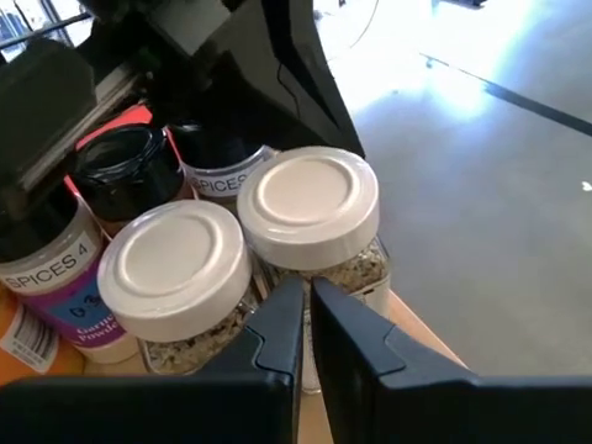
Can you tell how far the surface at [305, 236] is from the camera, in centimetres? 11.2 centimetres
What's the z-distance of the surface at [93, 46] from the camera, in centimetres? 11.3 centimetres
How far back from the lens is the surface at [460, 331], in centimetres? 108.4 centimetres
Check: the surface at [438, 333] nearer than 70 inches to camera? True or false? true
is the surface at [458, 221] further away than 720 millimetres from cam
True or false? true
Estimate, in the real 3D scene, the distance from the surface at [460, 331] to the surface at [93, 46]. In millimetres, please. 1141 millimetres
